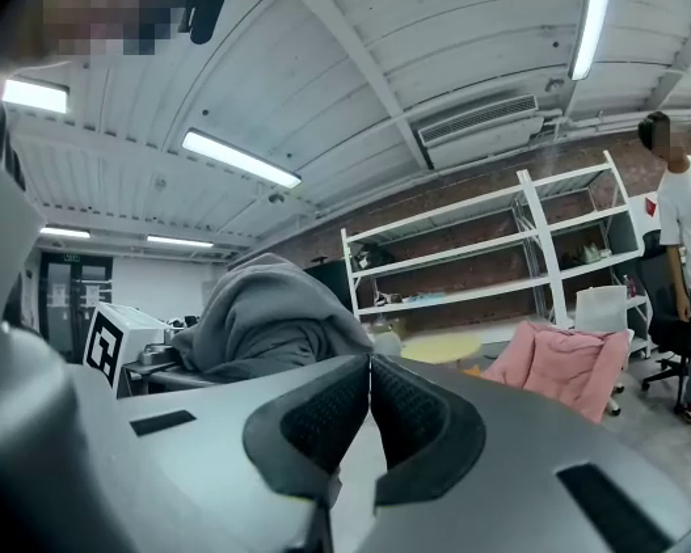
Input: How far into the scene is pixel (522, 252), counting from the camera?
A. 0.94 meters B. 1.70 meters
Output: B
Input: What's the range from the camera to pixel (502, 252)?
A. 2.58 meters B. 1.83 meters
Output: B
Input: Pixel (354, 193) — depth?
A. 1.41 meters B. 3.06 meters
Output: B
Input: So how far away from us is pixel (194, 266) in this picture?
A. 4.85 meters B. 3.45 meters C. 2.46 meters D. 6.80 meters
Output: A
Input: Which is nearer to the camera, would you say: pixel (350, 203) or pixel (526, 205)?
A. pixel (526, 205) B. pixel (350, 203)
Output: A
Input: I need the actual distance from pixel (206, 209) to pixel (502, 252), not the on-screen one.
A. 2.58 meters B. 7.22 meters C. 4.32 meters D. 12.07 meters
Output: C
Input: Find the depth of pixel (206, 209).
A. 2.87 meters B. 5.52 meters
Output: A
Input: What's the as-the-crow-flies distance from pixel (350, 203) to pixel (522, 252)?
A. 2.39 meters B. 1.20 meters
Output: A
